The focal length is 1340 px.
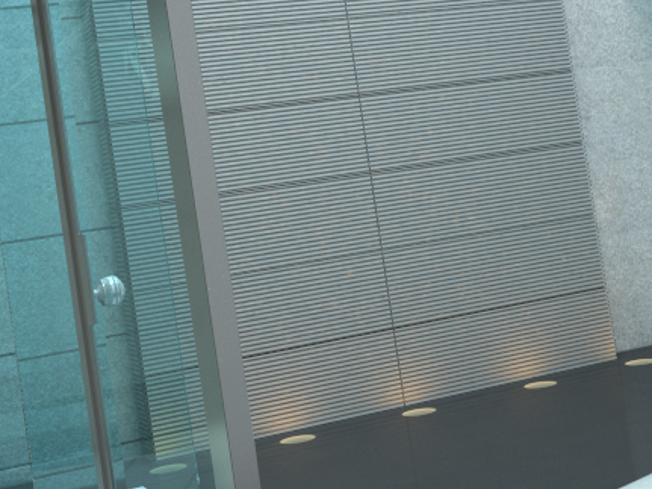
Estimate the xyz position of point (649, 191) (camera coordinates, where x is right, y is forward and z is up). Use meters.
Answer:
(1.46, 5.97, 0.24)

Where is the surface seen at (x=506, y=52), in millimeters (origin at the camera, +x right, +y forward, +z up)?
(751, 5521, 800)

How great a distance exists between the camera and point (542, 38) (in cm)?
558

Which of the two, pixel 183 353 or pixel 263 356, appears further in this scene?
pixel 263 356

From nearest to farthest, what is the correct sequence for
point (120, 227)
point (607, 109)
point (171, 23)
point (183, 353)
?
1. point (171, 23)
2. point (183, 353)
3. point (120, 227)
4. point (607, 109)

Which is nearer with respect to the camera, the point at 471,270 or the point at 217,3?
the point at 217,3

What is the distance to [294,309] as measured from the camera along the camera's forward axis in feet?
17.0

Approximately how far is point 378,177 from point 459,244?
0.44 meters

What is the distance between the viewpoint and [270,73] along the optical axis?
5.17 m

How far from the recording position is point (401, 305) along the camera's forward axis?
17.5 ft

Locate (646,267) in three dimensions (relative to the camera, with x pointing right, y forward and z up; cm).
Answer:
(143, 596, -10)

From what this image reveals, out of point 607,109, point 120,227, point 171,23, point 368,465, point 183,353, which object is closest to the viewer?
point 171,23

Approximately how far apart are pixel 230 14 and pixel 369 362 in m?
1.45

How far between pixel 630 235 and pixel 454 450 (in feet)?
6.46

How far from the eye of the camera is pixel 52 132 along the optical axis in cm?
221

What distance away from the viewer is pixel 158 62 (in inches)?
59.8

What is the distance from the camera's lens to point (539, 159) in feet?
18.3

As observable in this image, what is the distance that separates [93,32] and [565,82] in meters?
4.04

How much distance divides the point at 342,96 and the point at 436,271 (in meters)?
0.80

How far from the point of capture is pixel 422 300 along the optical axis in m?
5.37

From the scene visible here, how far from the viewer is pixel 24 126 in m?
2.55

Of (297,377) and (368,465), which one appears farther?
(297,377)

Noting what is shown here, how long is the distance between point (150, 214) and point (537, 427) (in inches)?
120
